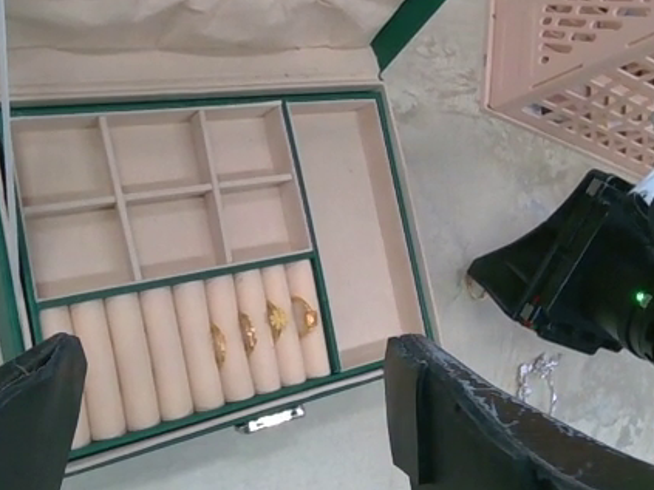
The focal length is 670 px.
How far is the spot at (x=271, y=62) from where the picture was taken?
0.358 m
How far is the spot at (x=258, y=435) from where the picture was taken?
0.386 m
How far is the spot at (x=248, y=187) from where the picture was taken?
0.349 m
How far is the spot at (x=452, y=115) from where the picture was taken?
0.508 m
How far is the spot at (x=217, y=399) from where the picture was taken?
0.317 m
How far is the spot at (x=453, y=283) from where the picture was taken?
0.484 m
